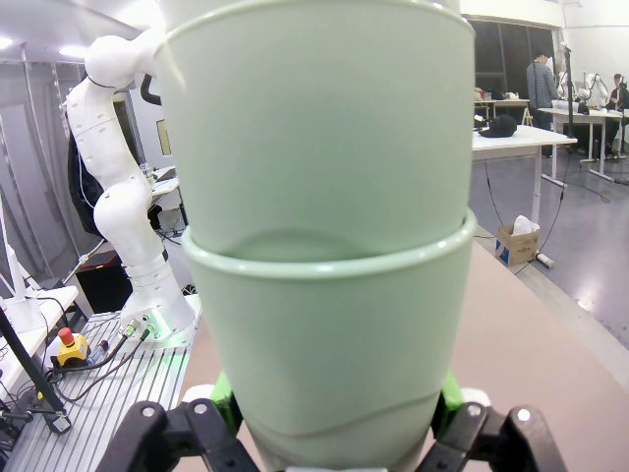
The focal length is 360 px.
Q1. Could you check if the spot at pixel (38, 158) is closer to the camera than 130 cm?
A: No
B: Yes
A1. A

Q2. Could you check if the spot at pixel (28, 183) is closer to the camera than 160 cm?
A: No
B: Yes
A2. A

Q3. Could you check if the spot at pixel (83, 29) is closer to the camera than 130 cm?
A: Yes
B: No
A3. B

